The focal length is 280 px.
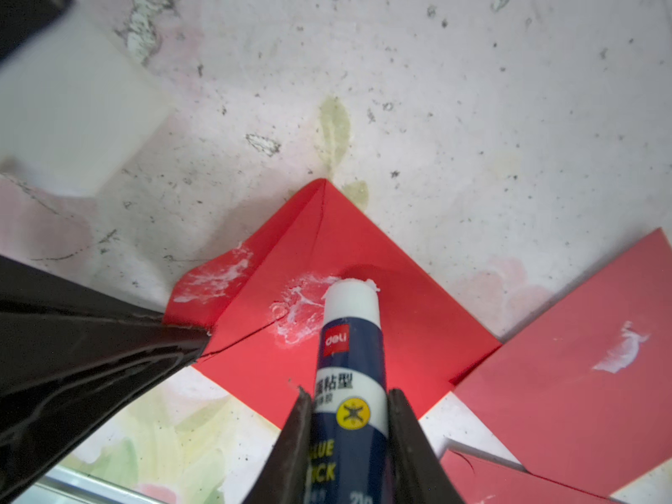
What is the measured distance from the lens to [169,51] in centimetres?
11.6

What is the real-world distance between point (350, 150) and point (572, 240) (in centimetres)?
10.5

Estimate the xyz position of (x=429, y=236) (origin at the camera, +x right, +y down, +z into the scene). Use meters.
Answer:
(0.042, -0.007, 0.125)

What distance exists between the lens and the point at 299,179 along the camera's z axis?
0.12m

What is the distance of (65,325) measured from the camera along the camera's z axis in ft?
0.28

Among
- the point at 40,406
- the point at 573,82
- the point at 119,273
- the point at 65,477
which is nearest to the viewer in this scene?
the point at 40,406

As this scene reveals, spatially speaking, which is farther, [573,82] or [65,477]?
[65,477]

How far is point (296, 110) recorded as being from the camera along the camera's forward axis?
11.7 cm

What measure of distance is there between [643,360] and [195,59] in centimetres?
23.9

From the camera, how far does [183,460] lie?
16.5 cm

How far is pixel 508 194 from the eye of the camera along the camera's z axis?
0.389 feet

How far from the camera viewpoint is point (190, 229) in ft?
0.43

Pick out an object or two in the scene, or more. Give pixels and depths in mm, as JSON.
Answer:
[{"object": "red envelope", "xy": [405, 313], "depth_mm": 134}, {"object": "glue stick", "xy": [350, 348], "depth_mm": 96}]

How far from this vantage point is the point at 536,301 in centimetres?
12.9

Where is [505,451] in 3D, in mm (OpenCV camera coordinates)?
(91, 99, 149)

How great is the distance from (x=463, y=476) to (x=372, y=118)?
0.581ft

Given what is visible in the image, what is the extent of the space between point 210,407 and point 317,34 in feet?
0.57

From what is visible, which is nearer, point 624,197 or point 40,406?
point 40,406
